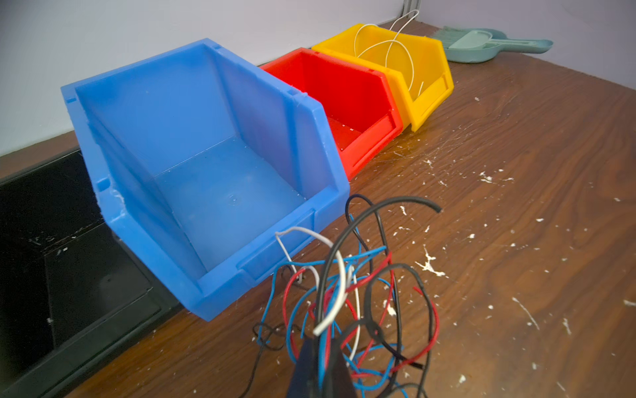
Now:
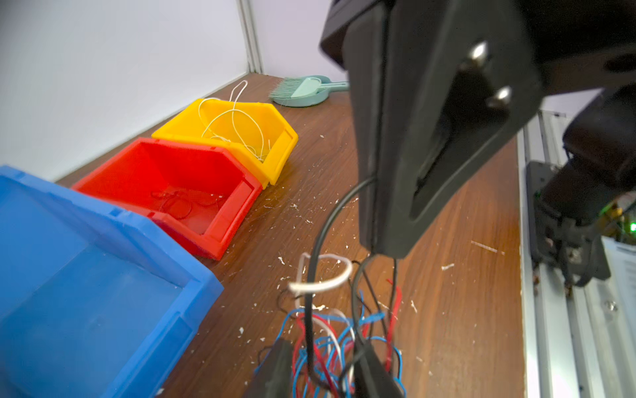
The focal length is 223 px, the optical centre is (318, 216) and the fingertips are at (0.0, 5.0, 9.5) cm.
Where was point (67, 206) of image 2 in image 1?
[246, 82]
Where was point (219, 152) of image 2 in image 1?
[376, 75]
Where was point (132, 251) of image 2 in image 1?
[278, 145]
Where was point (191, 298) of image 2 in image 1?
[327, 202]
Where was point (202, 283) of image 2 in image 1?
[339, 192]
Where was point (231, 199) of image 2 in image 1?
[370, 131]
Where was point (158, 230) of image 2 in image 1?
[325, 120]
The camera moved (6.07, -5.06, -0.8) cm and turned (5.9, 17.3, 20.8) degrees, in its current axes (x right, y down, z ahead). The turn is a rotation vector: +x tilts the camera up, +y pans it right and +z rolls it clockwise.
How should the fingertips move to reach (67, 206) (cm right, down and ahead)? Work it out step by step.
In image 1: (246, 82)
Lens distortion: small, but non-square pixels can throw off triangulation
Depth ~ 20.7 cm
Right of the camera = (x - centre x) * depth / focal length = (67 - 318) * 20.7 / 223 = -23.3 cm
Down from the camera = (y - centre y) * depth / focal length = (206 - 216) * 20.7 / 223 = -0.9 cm
From the fingertips = (right, down, depth) - fingertips = (-23.3, -0.9, 20.7) - (0.0, 5.0, 9.5) = (-23.3, -5.9, 11.2) cm
Between the fingers? no
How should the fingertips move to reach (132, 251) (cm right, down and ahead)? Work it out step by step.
In image 1: (278, 145)
Lens distortion: small, but non-square pixels can throw off triangulation
Depth ~ 23.2 cm
Right of the camera ~ -19.4 cm
Down from the camera ~ 3.4 cm
From the fingertips = (right, down, depth) - fingertips = (-19.4, 3.4, 23.2) - (0.0, 5.0, 9.5) = (-19.4, -1.6, 13.7) cm
Between the fingers? no
